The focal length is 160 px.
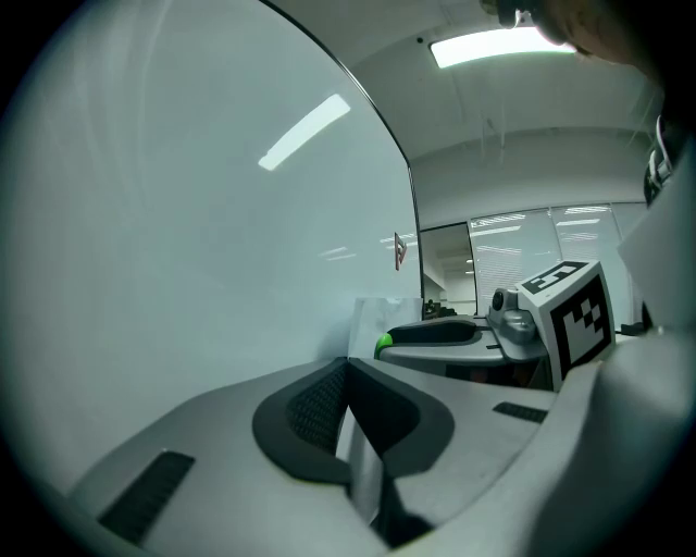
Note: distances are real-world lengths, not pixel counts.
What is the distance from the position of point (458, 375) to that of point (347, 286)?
0.115 metres

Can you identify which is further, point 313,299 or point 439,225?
point 439,225

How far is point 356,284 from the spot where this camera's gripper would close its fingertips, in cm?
5.7

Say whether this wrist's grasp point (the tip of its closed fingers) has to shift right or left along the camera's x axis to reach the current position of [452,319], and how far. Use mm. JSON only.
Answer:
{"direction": "right", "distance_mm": 111}

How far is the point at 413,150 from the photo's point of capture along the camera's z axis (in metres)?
2.070

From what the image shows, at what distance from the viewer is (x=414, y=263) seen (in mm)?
313

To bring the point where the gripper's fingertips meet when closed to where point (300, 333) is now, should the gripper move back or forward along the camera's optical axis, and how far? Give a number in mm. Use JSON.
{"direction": "back", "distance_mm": 19}

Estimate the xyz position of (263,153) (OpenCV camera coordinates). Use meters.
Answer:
(-0.048, -0.072, 0.075)

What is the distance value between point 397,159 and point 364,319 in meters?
0.360

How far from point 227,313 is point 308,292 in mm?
47

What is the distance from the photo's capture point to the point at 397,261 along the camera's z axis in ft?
0.755

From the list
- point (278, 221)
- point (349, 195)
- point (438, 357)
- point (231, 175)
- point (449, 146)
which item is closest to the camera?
point (231, 175)

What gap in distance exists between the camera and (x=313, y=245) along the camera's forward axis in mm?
104

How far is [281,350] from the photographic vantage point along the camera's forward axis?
0.260 ft

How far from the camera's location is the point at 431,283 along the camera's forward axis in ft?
8.076

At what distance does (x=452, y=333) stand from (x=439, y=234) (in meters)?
2.537

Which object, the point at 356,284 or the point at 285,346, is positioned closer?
the point at 285,346

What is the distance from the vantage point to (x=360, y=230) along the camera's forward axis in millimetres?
152

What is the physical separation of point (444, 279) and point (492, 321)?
2546 millimetres

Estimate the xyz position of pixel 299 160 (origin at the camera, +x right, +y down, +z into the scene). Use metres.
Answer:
(-0.033, -0.081, 0.096)

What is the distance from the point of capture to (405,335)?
172 mm

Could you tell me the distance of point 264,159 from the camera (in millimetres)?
76

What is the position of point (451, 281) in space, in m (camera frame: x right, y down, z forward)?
(1.526, 0.038, 2.173)

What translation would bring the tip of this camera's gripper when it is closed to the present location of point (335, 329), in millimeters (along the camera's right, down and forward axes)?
(-17, -17, 5)

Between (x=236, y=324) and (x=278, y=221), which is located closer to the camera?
(x=236, y=324)

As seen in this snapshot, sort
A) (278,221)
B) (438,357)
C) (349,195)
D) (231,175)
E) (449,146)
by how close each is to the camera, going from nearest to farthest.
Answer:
1. (231,175)
2. (278,221)
3. (438,357)
4. (349,195)
5. (449,146)

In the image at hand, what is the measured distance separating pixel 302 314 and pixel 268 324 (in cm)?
2.2
